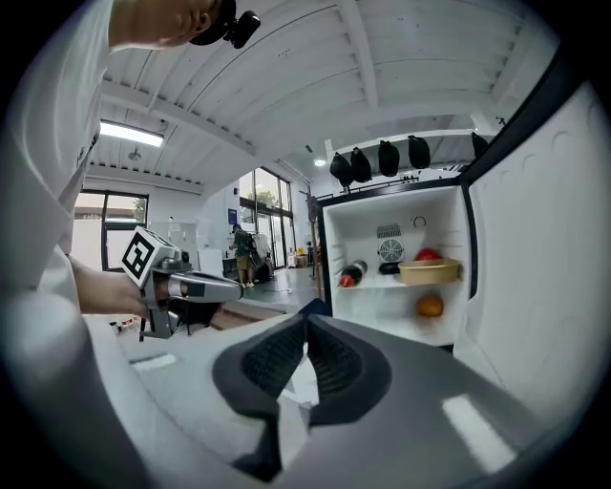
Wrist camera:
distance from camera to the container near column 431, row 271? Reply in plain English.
The range from the camera to the container near column 431, row 271 is 0.30 m.
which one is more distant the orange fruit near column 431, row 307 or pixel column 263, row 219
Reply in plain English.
Of the orange fruit near column 431, row 307 and pixel column 263, row 219, the camera is farther from pixel column 263, row 219.
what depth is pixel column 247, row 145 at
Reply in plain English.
In camera coordinates, pixel column 247, row 145 has a depth of 2.02 m.
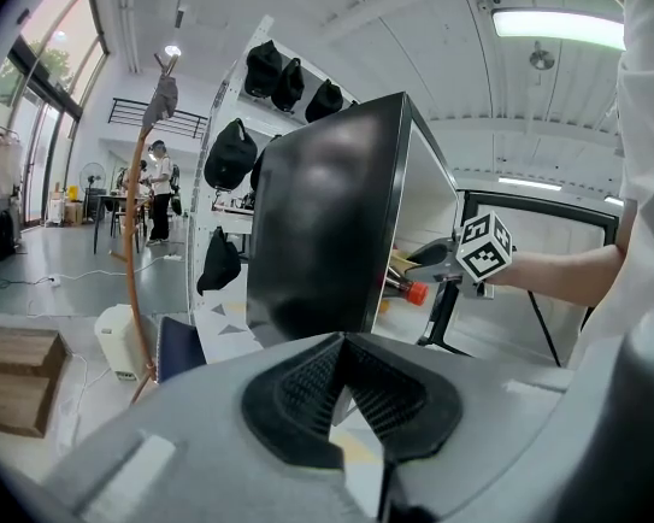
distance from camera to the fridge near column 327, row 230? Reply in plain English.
The range from the camera to the fridge near column 327, row 230 is 0.23 m.
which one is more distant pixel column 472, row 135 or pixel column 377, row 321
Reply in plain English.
Of pixel column 472, row 135 and pixel column 377, row 321, the camera is farther from pixel column 472, row 135.
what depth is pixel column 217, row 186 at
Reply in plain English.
In camera coordinates, pixel column 217, row 186 has a depth of 0.57 m.
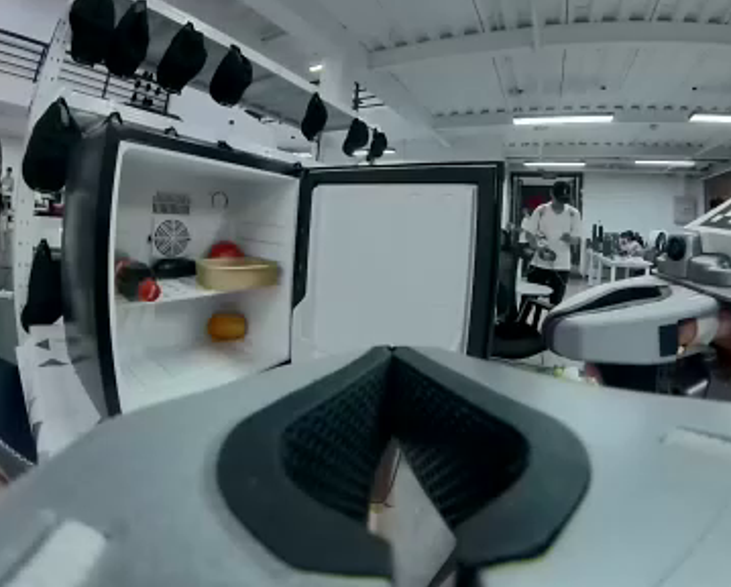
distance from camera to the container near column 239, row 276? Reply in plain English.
The range from the camera to the container near column 239, row 276 is 0.61 m.
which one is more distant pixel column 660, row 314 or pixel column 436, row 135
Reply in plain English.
Of pixel column 660, row 314 and pixel column 436, row 135, the camera is farther from pixel column 436, row 135.
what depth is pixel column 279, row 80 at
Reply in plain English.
In camera coordinates, pixel column 279, row 80 has a depth of 1.38 m.
